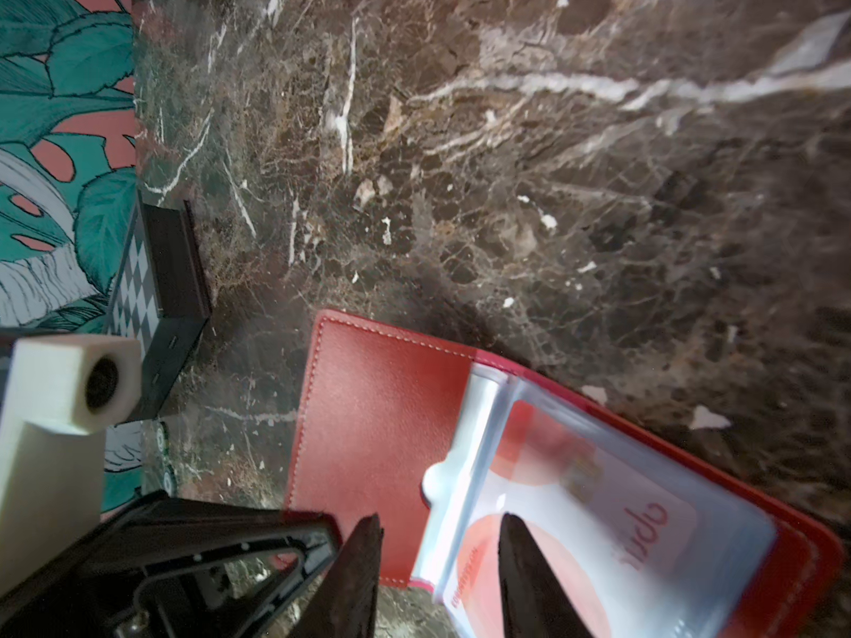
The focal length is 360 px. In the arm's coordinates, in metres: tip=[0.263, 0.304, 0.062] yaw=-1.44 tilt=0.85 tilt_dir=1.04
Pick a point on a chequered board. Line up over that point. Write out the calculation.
Chequered board: at (133, 304)
Spot straight below the gripper: (505, 490)
Gap right in the image ≈ -0.397 m
Gap up in the image ≈ 0.079 m
Image right, in the arm's axes = (cos(yaw), sin(yaw)) = (cos(-1.44), sin(-1.44)) = (0.130, -0.991)
Image up, in the arm's axes = (-sin(yaw), cos(yaw)) = (0.991, 0.130)
Move = gap right × image right + gap up × image up = -0.397 × (0.130, -0.991) + 0.079 × (0.991, 0.130) = (0.027, 0.404) m
Goal = tip + move = (0.263, 0.304) + (0.027, 0.404) = (0.290, 0.708) m
Distance to move = √(0.027² + 0.404²) = 0.405 m
Already lined up (within 0.02 m)? 0.405 ≥ 0.02, so no
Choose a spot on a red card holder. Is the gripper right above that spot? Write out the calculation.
Red card holder: at (385, 375)
Spot straight below the gripper: (505, 490)
Gap right in the image ≈ -0.036 m
Gap up in the image ≈ 0.036 m
Image right, in the arm's axes = (cos(yaw), sin(yaw)) = (cos(-1.44), sin(-1.44)) = (0.130, -0.991)
Image up, in the arm's axes = (-sin(yaw), cos(yaw)) = (0.991, 0.130)
Move = gap right × image right + gap up × image up = -0.036 × (0.130, -0.991) + 0.036 × (0.991, 0.130) = (0.031, 0.040) m
Goal = tip + move = (0.263, 0.304) + (0.031, 0.040) = (0.294, 0.344) m
Distance to move = √(0.031² + 0.040²) = 0.051 m
Lined up (within 0.02 m)? 0.051 ≥ 0.02, so no
